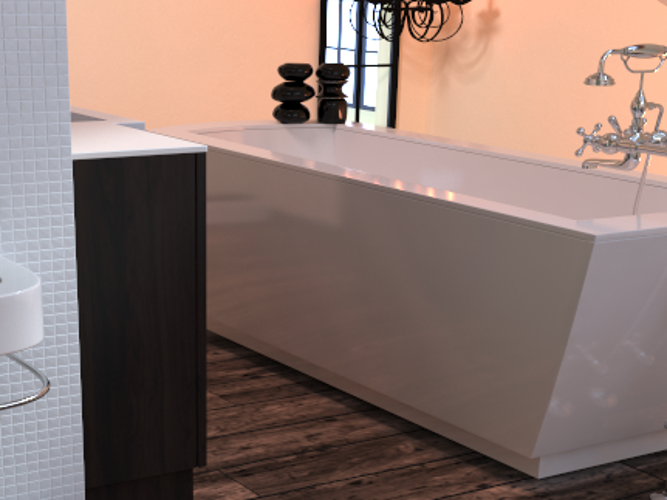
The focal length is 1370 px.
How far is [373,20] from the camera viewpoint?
257 inches

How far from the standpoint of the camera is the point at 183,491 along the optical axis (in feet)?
9.04

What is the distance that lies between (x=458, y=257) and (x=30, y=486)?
134 cm

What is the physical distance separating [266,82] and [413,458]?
328 cm

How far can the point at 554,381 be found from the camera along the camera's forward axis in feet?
10.0

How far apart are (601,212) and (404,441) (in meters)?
0.87

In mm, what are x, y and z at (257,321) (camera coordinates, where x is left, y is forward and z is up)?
(229, 4148, -215)

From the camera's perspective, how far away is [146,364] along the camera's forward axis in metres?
2.62

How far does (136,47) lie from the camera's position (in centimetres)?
601

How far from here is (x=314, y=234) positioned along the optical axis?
3.78 metres

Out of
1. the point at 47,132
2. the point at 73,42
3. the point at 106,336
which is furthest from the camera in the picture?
the point at 73,42

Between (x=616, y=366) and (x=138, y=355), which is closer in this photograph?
(x=138, y=355)

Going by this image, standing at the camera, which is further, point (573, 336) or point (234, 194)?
point (234, 194)

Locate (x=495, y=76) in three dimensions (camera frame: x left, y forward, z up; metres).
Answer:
(-0.75, 6.51, 0.79)

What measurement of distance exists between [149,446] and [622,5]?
3778 millimetres

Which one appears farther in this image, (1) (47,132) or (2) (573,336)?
(2) (573,336)

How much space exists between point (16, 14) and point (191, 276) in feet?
2.30

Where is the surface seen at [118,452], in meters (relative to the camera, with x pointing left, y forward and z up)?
(0.42, 2.63, -0.39)

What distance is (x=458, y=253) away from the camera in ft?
10.7

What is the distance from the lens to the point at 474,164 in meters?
4.28

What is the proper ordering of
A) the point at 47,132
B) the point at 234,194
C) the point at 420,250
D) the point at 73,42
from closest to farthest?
1. the point at 47,132
2. the point at 420,250
3. the point at 234,194
4. the point at 73,42

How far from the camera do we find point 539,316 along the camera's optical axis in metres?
3.06

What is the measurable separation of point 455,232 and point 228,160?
1076 millimetres
